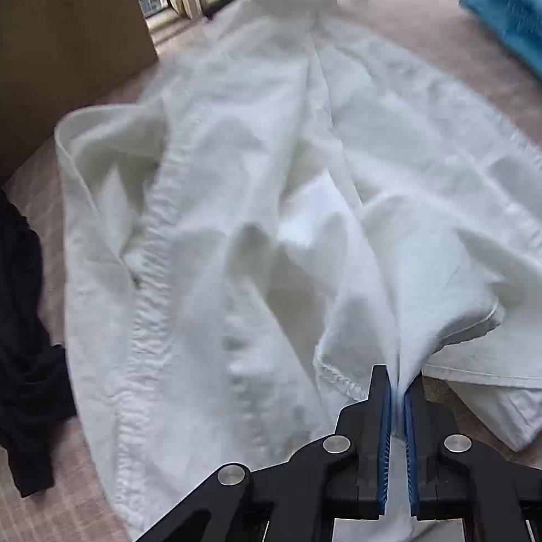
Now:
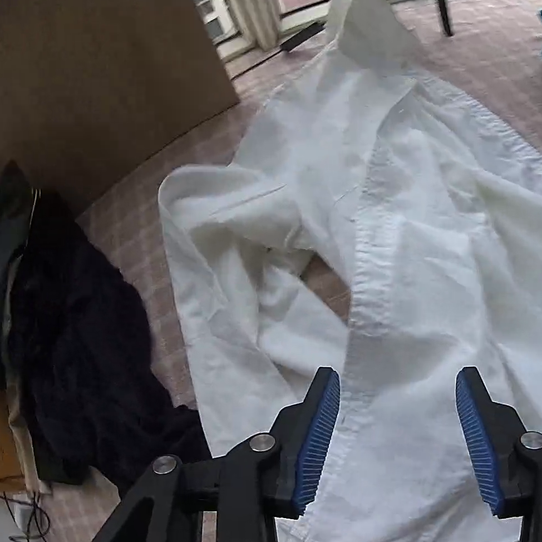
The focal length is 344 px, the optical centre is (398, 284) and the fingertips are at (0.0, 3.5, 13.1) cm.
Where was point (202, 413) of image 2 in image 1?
[68, 347]
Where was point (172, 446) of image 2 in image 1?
[41, 386]
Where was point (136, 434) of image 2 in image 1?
[12, 375]
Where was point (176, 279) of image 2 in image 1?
[67, 212]
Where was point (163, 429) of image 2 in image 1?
[33, 367]
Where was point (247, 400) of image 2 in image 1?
[110, 328]
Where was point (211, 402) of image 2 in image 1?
[76, 332]
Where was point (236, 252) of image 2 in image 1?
[116, 172]
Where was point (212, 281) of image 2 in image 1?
[89, 201]
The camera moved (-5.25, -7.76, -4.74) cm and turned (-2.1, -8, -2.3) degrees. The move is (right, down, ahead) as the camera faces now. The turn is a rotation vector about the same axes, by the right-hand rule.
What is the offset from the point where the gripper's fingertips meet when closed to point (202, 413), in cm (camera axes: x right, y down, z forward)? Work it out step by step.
Match in image 1: (68, 347)
Lens distortion: too large to triangulate
Depth ~ 23.8 cm
Right of the camera ~ -16.4 cm
Down from the camera ~ 10.8 cm
From the fingertips = (right, down, depth) - fingertips = (-16.4, 10.8, 23.8) - (0.0, 3.5, 13.1) = (-16.4, 7.3, 10.7) cm
If I closed now, would that point be between the fingertips? no
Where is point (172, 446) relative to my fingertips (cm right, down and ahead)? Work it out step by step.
Match in image 1: (41, 386)
Lens distortion: too large to triangulate
Depth ~ 22.2 cm
Right of the camera ~ -19.3 cm
Down from the camera ~ 13.8 cm
From the fingertips = (right, down, depth) - fingertips = (-19.3, 13.8, 22.2) - (0.0, 3.5, 13.1) = (-19.3, 10.3, 9.1) cm
If I closed now, would that point be between the fingertips? no
